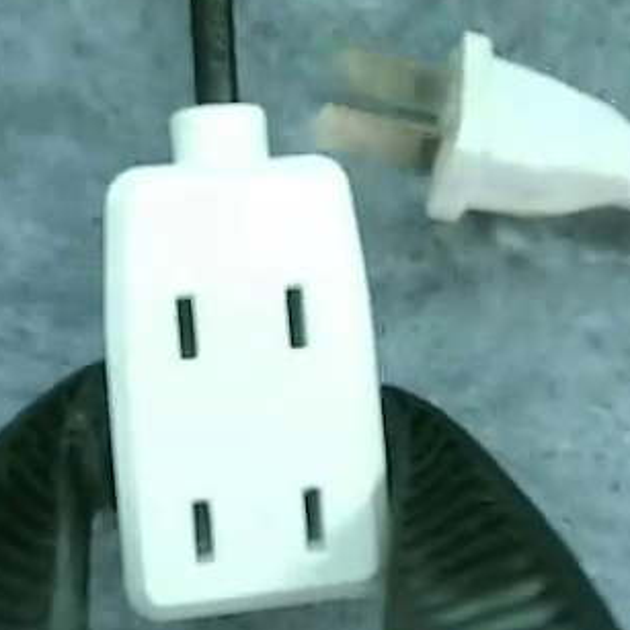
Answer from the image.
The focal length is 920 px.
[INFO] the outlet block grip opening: 33 millimeters.
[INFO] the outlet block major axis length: 61 millimeters.
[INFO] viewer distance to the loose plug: 140 millimeters.
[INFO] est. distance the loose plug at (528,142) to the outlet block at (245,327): 56 millimeters.
